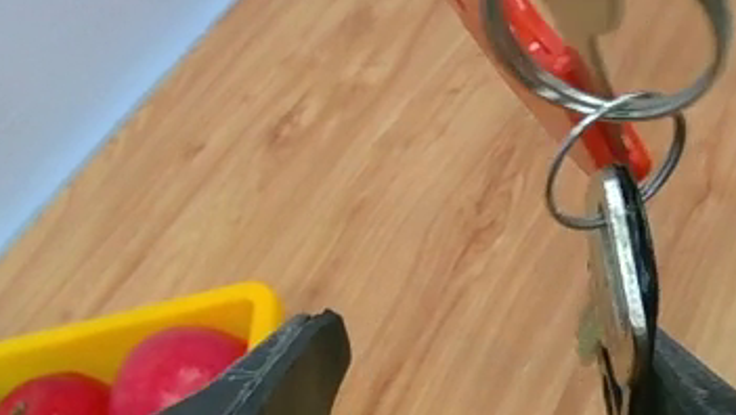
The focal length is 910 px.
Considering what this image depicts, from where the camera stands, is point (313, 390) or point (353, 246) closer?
point (313, 390)

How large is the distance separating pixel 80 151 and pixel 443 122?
309mm

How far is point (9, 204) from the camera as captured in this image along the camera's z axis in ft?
2.306

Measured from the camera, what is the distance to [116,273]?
0.617 m

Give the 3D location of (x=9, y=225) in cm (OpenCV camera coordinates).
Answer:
(-26.0, 1.4, 69.9)

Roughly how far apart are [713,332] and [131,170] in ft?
1.446

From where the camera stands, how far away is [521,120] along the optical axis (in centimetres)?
57.5

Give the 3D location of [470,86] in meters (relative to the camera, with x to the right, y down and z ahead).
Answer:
(0.071, -0.082, 0.616)

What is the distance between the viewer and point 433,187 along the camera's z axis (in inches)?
22.23

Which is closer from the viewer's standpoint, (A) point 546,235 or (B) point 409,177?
(A) point 546,235

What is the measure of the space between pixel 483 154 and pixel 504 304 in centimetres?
12.1

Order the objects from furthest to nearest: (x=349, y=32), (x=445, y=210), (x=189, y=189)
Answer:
(x=349, y=32) > (x=189, y=189) > (x=445, y=210)

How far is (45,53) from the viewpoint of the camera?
2.312 feet

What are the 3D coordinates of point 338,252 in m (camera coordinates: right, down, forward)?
(-0.016, 0.028, 0.556)

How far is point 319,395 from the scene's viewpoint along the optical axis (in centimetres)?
14.5

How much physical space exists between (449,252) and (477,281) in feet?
0.098

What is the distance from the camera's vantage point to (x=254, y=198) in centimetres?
61.8

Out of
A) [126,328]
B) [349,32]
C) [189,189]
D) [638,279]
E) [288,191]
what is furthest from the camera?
[349,32]

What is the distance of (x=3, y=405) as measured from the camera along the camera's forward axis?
0.470m

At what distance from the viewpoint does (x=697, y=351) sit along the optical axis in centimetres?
42.3

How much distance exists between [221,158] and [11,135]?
0.160m

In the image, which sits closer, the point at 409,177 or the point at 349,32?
the point at 409,177

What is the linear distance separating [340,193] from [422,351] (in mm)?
145
